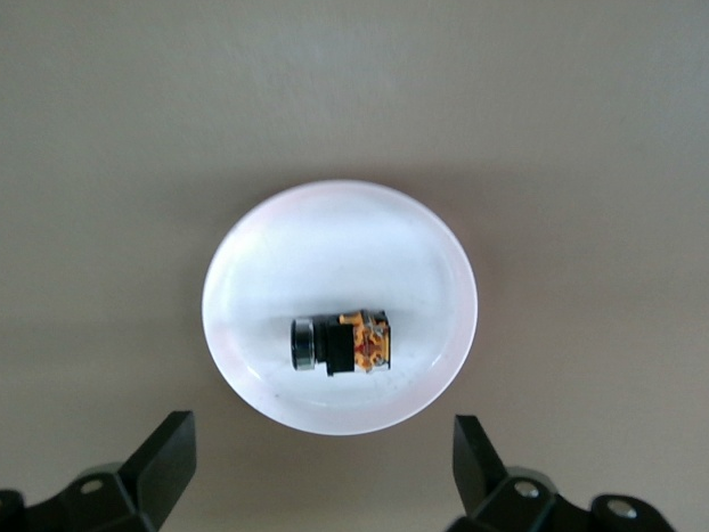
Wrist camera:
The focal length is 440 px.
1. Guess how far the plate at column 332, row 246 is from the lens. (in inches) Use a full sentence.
Measured from the camera, the plate at column 332, row 246 is 11.9 in away.
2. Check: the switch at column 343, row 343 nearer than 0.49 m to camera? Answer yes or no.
yes
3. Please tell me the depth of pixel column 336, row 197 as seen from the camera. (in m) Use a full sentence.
The depth of pixel column 336, row 197 is 0.290 m.
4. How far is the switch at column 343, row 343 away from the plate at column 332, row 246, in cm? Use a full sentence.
Taking depth into account, the switch at column 343, row 343 and the plate at column 332, row 246 are 6.6 cm apart.
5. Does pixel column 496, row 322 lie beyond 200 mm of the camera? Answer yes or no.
yes
